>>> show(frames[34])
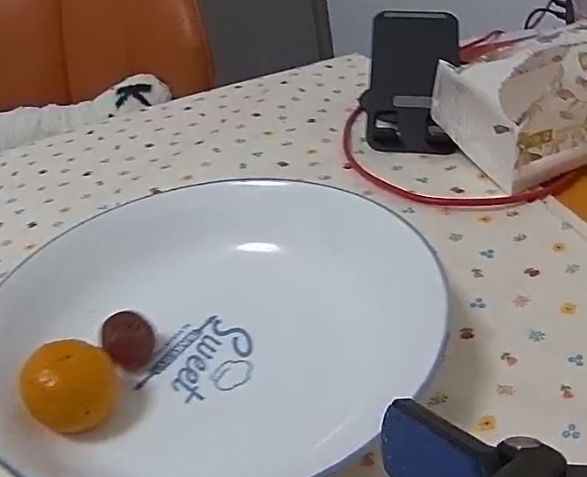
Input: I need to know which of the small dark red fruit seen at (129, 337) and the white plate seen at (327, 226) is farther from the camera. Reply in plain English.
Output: The white plate sits farther back.
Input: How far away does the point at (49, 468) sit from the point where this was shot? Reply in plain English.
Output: That's 0.217m.
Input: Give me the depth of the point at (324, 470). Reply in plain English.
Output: It's about 0.191m away.
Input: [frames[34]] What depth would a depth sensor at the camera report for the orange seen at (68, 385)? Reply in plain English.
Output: Roughly 0.240m.
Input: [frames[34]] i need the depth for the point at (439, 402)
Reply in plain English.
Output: About 0.260m.
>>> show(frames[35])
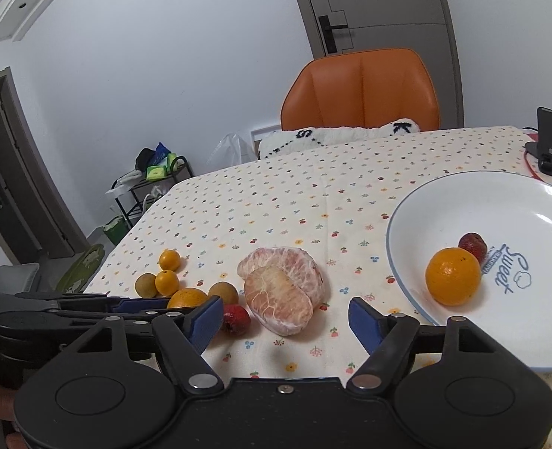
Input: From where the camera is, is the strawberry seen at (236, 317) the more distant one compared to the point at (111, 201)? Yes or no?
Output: no
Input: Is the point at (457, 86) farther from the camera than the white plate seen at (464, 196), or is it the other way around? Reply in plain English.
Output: The more distant is the point at (457, 86).
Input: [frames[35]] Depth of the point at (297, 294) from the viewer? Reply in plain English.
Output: It's roughly 0.192m from the lens.
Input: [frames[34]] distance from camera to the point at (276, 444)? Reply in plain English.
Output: Maybe 0.244m.
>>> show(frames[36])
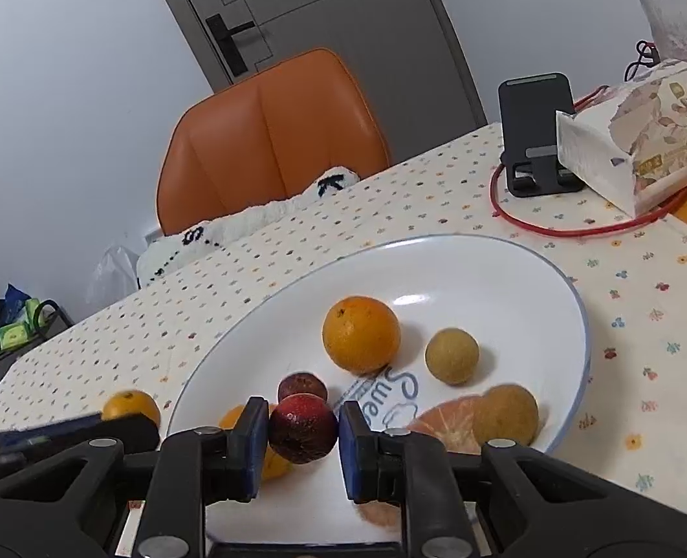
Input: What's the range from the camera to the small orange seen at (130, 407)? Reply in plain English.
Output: Around 0.169m.
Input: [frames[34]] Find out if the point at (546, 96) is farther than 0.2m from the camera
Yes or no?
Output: yes
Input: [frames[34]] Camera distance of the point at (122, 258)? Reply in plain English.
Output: Its depth is about 0.335m.
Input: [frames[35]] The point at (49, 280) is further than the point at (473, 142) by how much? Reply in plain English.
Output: Around 1.779m deeper.
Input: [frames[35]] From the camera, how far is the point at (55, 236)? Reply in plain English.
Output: Roughly 2.231m.
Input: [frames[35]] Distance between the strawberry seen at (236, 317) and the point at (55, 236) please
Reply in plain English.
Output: Best guess: 3.046m.
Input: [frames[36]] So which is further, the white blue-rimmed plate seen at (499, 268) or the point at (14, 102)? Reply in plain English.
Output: the point at (14, 102)
